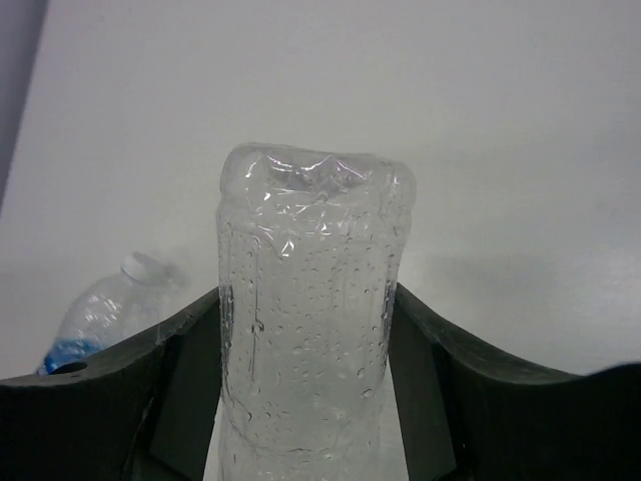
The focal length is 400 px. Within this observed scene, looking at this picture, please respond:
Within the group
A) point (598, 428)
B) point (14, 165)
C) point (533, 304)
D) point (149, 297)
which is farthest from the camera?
point (14, 165)

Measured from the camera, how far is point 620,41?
24.5cm

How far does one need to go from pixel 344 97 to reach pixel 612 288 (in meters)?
0.227

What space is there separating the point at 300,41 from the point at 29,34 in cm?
47.2

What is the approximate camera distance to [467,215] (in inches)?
10.25

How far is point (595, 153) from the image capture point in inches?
9.34

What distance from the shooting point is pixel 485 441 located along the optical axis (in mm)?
60

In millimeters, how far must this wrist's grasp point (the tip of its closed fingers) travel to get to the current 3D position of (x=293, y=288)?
13

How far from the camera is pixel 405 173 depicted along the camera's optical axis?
27.6cm

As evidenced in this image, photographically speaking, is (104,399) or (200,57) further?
(200,57)

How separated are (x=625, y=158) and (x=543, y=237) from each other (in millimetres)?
65

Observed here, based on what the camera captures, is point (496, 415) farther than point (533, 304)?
No

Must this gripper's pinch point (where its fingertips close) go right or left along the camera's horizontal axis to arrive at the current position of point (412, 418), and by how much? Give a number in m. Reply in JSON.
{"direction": "right", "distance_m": 0.030}

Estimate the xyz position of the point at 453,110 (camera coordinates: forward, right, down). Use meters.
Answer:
(0.279, 0.093, -0.094)

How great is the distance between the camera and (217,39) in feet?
1.297

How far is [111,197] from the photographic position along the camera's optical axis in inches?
16.03

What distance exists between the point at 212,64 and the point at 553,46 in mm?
297

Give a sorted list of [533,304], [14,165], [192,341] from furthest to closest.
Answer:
[14,165], [533,304], [192,341]

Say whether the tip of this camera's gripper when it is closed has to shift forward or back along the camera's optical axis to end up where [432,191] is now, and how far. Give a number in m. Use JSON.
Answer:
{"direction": "forward", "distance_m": 0.124}

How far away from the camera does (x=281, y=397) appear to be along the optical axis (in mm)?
140

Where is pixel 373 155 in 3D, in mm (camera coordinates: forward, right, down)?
(293, 37, -65)

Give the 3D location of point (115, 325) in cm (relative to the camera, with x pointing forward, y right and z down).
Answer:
(32.8, -17.2, 6.8)

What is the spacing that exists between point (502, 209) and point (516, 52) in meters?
0.113

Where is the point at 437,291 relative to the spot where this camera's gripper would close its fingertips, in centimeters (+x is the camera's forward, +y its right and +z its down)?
(11.0, 8.0, 1.2)

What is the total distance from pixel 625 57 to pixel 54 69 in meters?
0.614

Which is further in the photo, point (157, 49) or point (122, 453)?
point (157, 49)

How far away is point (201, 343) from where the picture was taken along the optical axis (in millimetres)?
115
